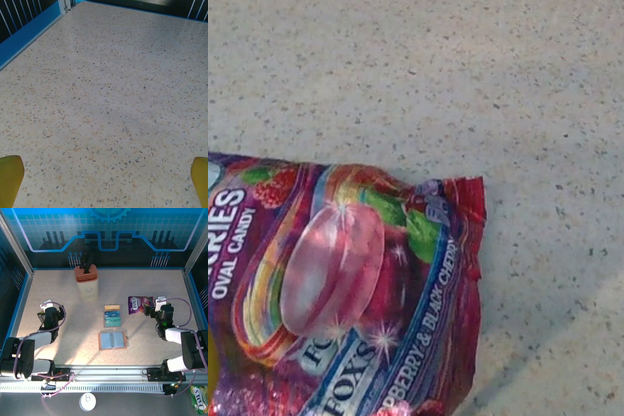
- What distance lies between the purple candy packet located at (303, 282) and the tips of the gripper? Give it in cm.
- approximately 8.2 centimeters
